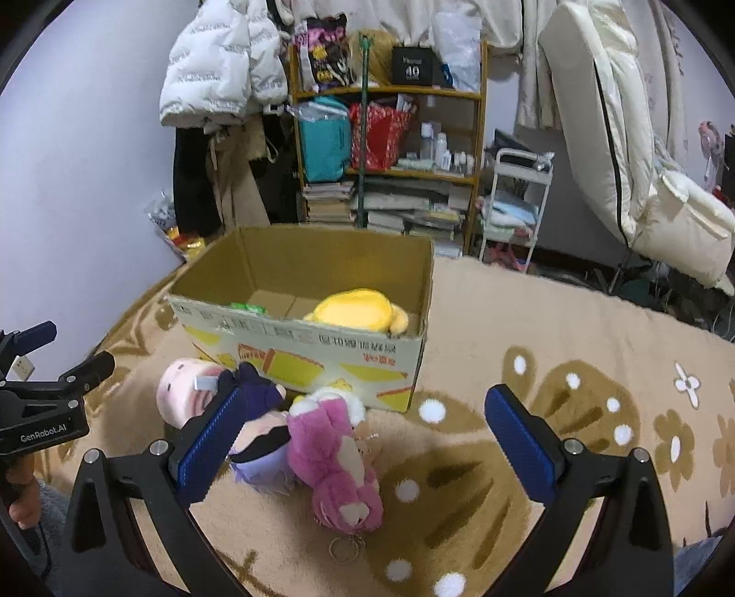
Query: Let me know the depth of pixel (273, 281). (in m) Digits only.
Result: 0.380
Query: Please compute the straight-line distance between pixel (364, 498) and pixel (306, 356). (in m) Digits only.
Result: 0.123
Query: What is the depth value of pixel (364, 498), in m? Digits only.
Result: 0.168
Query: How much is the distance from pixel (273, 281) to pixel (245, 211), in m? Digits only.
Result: 0.853
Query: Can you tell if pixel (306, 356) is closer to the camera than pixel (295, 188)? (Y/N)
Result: Y
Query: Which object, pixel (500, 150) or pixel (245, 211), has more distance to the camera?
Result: pixel (245, 211)
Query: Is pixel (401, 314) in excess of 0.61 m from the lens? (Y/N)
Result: N
